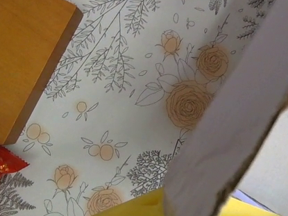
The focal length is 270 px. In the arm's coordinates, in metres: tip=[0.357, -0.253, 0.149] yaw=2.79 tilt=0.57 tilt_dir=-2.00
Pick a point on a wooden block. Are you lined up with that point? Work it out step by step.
Wooden block: at (2, 38)
Spot straight below the gripper: (174, 160)
Offset right in the picture ~ -0.130 m
Offset up in the picture ~ 0.097 m
Picture right, in the arm's axes = (cos(yaw), sin(yaw)) = (cos(2.79), sin(2.79)) = (-0.939, 0.344)
Picture up, in the arm's axes = (-sin(yaw), cos(yaw)) = (-0.344, -0.939)
Move = offset right * picture right + offset up * picture up = -0.130 * (-0.939, 0.344) + 0.097 * (-0.344, -0.939) = (0.089, -0.136) m
Goal = tip + move = (0.357, -0.253) + (0.089, -0.136) = (0.446, -0.389) m
Distance to move = sqrt(0.089**2 + (-0.136)**2) = 0.163 m
Lined up (within 0.02 m)? 0.163 >= 0.02, so no
